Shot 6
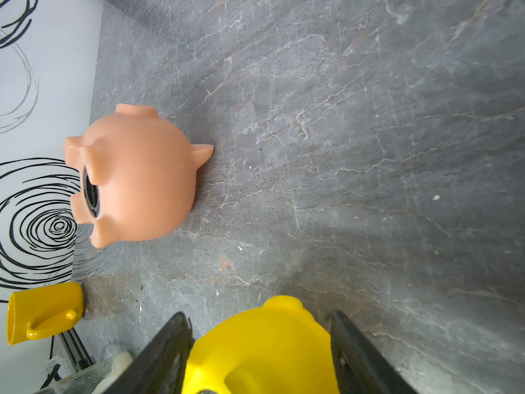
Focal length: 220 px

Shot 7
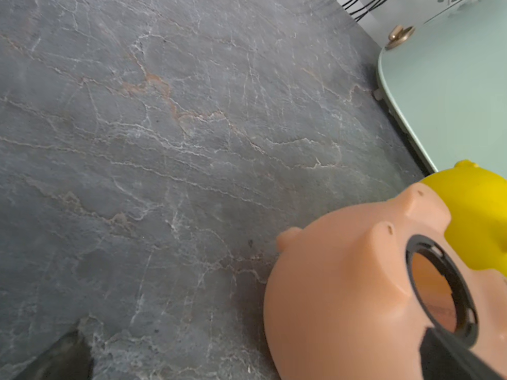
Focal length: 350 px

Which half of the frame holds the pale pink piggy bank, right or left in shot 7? right
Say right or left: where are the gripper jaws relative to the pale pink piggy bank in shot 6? right
